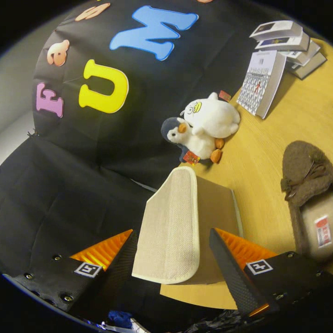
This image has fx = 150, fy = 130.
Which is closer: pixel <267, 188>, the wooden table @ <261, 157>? Pixel <267, 188>
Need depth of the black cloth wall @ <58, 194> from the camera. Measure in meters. Around 0.76 m
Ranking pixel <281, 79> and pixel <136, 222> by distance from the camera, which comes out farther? Pixel <136, 222>
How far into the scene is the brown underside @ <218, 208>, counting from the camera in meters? Around 0.28 m
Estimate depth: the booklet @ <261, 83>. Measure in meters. Around 0.29 m
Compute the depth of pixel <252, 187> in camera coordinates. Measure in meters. Around 0.31 m
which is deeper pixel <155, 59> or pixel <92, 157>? Pixel <92, 157>
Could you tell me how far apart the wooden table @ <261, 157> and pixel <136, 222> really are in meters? Around 0.83 m
